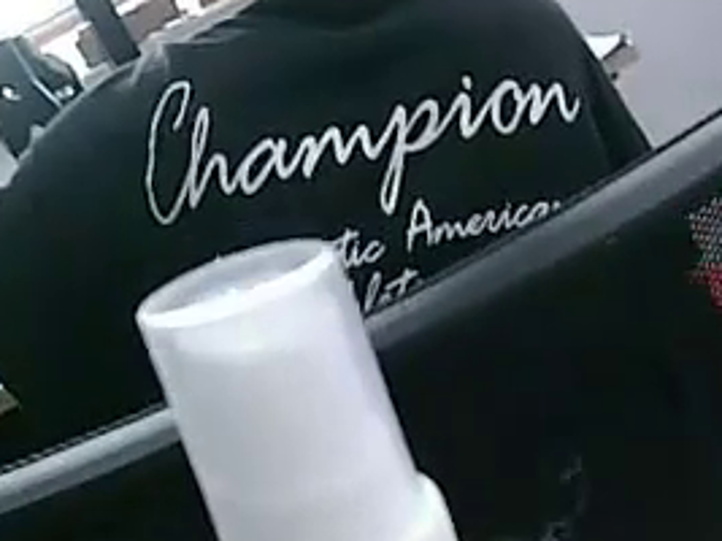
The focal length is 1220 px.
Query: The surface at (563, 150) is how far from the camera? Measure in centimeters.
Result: 79.5
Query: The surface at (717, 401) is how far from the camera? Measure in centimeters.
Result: 53.9
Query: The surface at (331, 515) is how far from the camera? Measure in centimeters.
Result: 11.2
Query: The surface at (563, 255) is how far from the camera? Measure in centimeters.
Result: 42.5
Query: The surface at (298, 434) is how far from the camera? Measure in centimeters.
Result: 11.1
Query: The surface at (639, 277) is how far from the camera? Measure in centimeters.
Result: 46.4
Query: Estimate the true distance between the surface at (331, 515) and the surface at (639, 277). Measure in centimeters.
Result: 36.8
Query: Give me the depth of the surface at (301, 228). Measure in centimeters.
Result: 76.5
